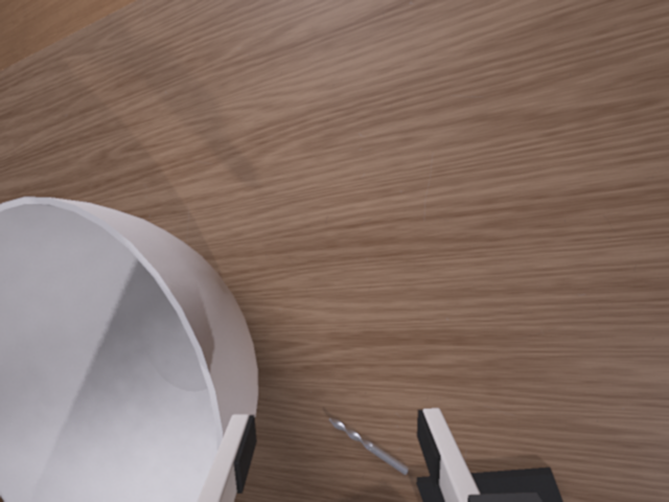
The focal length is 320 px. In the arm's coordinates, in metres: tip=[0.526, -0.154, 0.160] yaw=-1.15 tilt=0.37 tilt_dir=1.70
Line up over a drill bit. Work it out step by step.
Drill bit: pixel (371, 448)
Where the gripper would land: (383, 334)
Offset right in the image: about -0.007 m
Offset up in the image: about -0.070 m
Image right, in the arm's axes = (cos(yaw), sin(yaw)) = (cos(-1.15), sin(-1.15)) = (0.408, -0.913)
Image up, in the arm's axes = (-sin(yaw), cos(yaw)) = (0.913, 0.408)
Move = offset right * image right + offset up * image up = -0.007 * (0.408, -0.913) + (-0.070) * (0.913, 0.408) = (-0.067, -0.022) m
Goal = tip + move = (0.526, -0.154) + (-0.067, -0.022) = (0.459, -0.176) m
Distance to move = sqrt((-0.067)^2 + (-0.022)^2) = 0.071 m
Already lined up (within 0.02 m)? 0.071 >= 0.02, so no
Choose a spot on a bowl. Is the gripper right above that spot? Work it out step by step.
Bowl: pixel (112, 358)
Where the gripper would land: (383, 334)
Offset right in the image: about -0.206 m
Offset up in the image: about -0.035 m
Image right, in the arm's axes = (cos(yaw), sin(yaw)) = (cos(-1.15), sin(-1.15)) = (0.408, -0.913)
Image up, in the arm's axes = (-sin(yaw), cos(yaw)) = (0.913, 0.408)
Move = offset right * image right + offset up * image up = -0.206 * (0.408, -0.913) + (-0.035) * (0.913, 0.408) = (-0.116, 0.174) m
Goal = tip + move = (0.526, -0.154) + (-0.116, 0.174) = (0.410, 0.020) m
Distance to move = sqrt((-0.116)^2 + 0.174^2) = 0.209 m
Lined up (within 0.02 m)? 0.209 >= 0.02, so no
